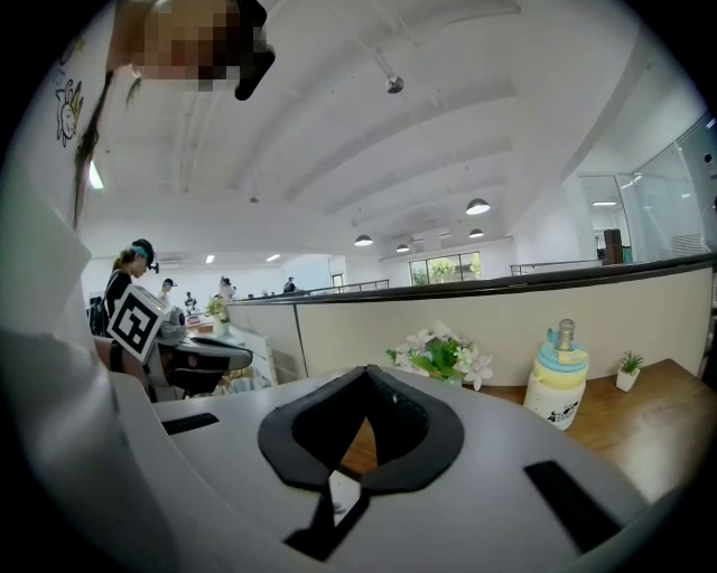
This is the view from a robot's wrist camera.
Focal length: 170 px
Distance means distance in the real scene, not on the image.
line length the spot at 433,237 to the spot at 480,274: 2.03 meters
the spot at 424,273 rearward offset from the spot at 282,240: 1.30 meters
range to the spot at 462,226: 4.97 meters
